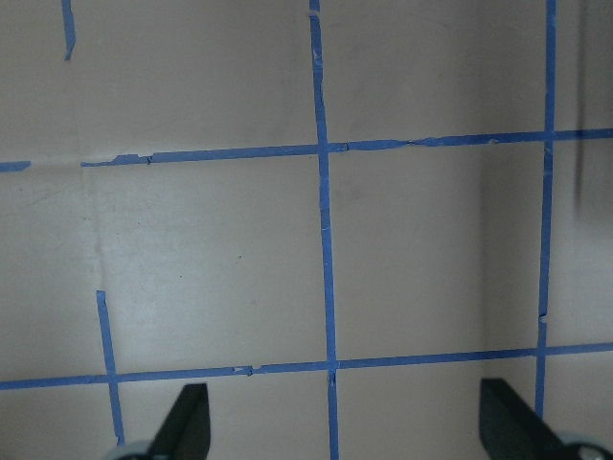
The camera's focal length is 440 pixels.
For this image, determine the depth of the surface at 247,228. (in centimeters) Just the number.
47.2
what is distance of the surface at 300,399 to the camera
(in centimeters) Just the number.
50.4
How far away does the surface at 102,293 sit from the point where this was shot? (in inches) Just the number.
18.8
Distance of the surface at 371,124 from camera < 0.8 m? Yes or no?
Yes.
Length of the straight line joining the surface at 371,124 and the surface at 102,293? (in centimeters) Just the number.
33.9
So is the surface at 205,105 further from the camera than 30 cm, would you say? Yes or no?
Yes.
